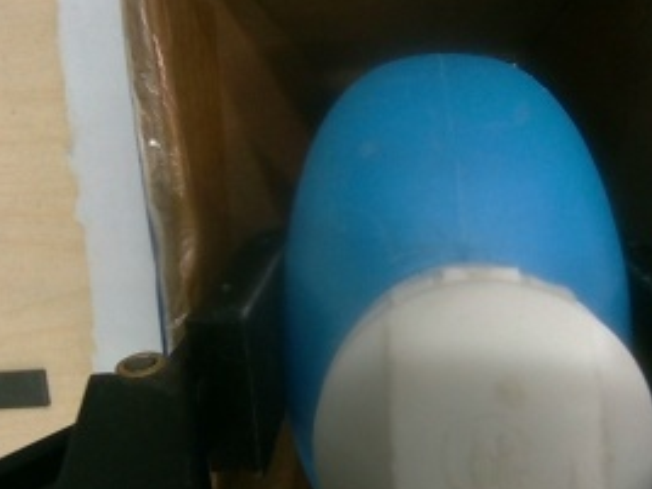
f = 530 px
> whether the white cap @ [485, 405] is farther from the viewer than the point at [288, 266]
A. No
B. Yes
A
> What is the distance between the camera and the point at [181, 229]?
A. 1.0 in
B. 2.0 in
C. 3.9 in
C
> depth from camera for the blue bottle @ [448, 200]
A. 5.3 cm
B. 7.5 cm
B
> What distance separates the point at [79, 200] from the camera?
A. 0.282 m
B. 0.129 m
A
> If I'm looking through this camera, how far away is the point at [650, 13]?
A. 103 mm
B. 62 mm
A
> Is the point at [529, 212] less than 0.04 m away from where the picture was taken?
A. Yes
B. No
B
